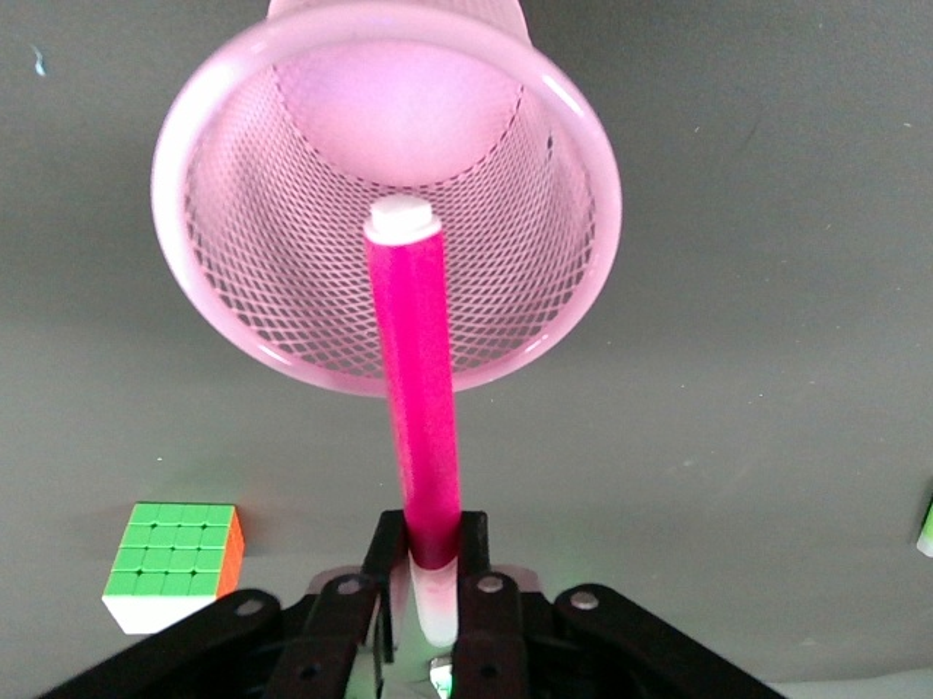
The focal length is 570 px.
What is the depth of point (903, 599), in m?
0.593
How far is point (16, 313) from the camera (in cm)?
23.6
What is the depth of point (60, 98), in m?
0.177
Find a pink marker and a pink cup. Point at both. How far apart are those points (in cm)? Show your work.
Pink marker: pixel (414, 377), depth ≈ 11.3 cm
Pink cup: pixel (263, 319), depth ≈ 13.1 cm
Offset across the image ≈ 3.9 cm
Depth offset = 13.1 - 11.3 = 1.8 cm
Straight-line distance = √(offset across the image² + depth offset²) = √(3.9² + 1.8²) = 4.3 cm
